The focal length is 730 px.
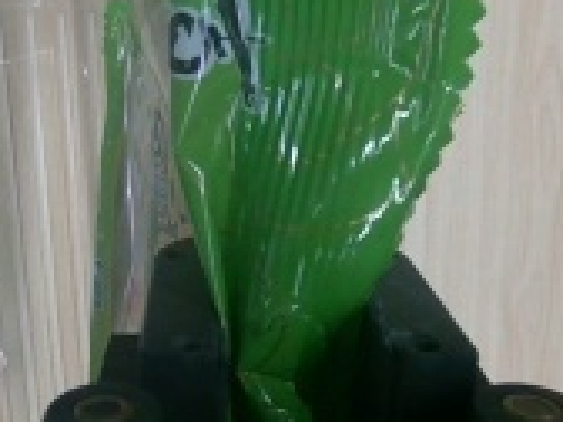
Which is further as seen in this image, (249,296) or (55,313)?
(55,313)

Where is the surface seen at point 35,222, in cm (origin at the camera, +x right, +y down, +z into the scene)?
(-8.6, 0.4, 24.8)

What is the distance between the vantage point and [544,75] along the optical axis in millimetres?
335

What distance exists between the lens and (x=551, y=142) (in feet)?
1.121

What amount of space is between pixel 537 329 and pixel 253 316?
30.9 centimetres

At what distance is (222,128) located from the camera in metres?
0.071

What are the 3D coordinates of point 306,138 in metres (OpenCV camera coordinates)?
(0.002, -0.007, 0.072)

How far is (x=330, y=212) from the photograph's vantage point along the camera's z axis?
2.86 inches

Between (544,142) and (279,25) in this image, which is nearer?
(279,25)

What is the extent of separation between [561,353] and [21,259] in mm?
259

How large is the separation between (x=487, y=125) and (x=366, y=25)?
0.268 metres

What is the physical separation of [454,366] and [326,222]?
0.018 metres

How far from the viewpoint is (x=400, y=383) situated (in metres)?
0.068

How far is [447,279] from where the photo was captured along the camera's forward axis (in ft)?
1.075

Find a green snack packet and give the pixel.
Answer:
(306, 135)

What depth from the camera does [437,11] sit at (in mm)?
70

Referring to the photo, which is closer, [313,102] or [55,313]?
[313,102]

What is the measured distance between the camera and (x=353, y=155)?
0.071 meters
